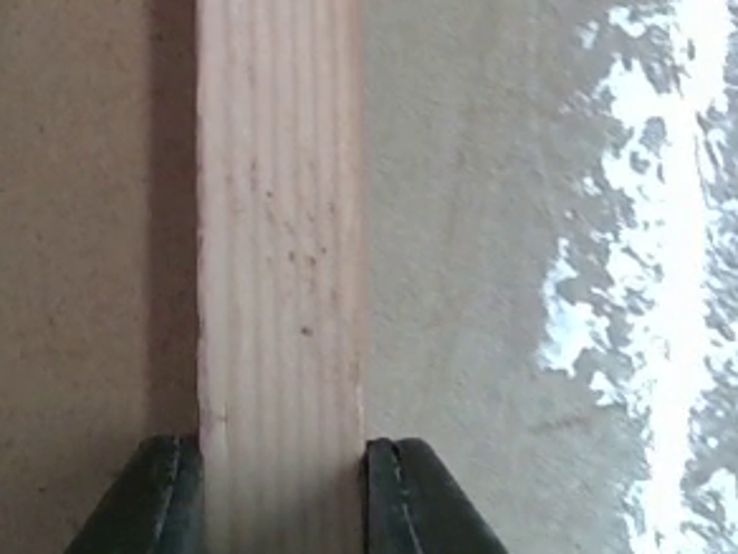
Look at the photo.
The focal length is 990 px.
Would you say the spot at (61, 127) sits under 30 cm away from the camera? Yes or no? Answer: yes
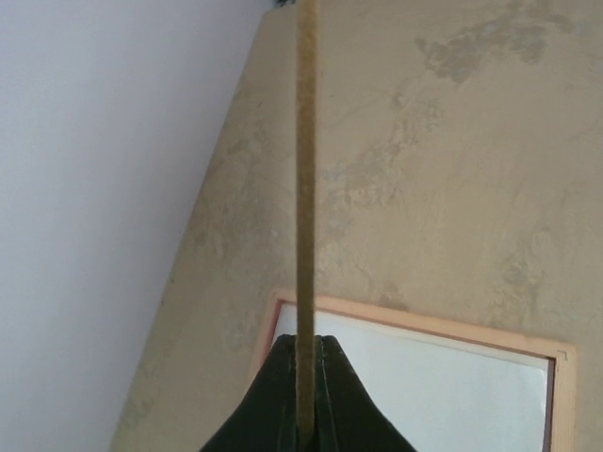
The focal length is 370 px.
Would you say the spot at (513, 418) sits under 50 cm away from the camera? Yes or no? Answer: yes
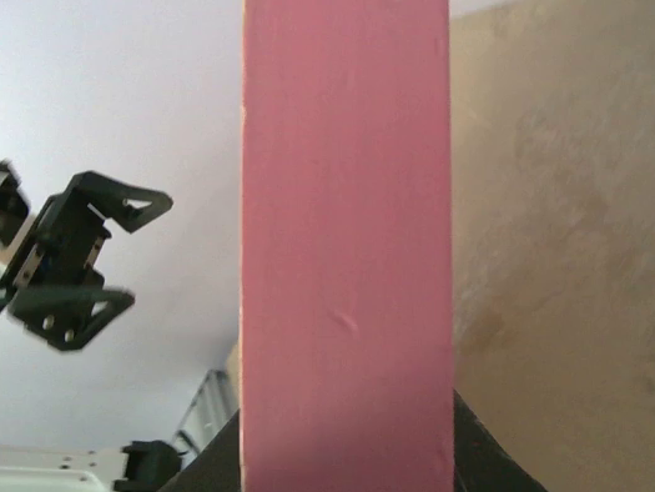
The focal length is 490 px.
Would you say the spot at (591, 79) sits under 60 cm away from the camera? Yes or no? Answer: yes
